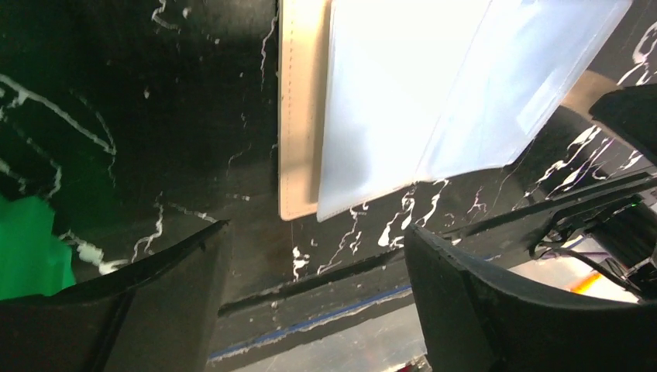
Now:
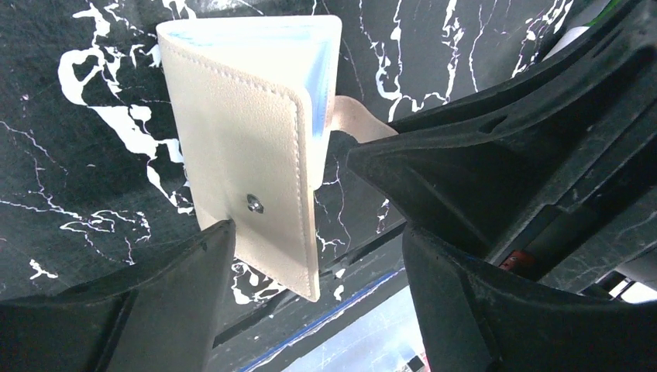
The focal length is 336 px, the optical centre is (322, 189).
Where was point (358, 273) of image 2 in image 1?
[466, 248]
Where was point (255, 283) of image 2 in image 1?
[403, 226]
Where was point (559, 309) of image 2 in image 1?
on the gripper
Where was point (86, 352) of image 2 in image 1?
on the gripper
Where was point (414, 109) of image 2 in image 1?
[638, 83]
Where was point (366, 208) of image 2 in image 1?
[525, 180]
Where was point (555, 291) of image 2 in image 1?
on the gripper
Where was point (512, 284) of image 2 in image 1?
on the gripper
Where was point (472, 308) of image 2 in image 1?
on the gripper
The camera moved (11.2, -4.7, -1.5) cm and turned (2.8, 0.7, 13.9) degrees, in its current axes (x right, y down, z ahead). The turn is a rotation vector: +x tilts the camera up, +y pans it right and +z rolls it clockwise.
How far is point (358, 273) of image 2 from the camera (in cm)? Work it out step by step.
Match in image 1: (466, 248)
Lens distortion: small
With the camera's turn undone = (466, 248) rotated by (-2.8, -0.7, -13.9) degrees = (474, 228)
Shift in x = 474 − 358 = 116 px
Pixels from centre = 474 − 322 = 152 px
Depth = (focal length × move right − pixels from centre × move ahead) ÷ shift = (336 × 11.2 − 152 × (-1.5)) ÷ 116 = (3763.2 − (-228)) ÷ 116 = 3991.2 ÷ 116 = 34.4 cm
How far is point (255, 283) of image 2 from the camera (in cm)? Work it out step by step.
Match in image 1: (403, 226)
Lens distortion: small
With the camera's turn undone = (403, 226) rotated by (-2.8, -0.7, -13.9) degrees = (408, 222)
Shift in x = 408 − 255 = 153 px
Pixels from centre = 408 − 322 = 86 px
Depth = (focal length × move right − pixels from centre × move ahead) ÷ shift = (336 × 11.2 − 86 × (-1.5)) ÷ 153 = (3763.2 − (-129)) ÷ 153 = 3892.2 ÷ 153 = 25.4 cm
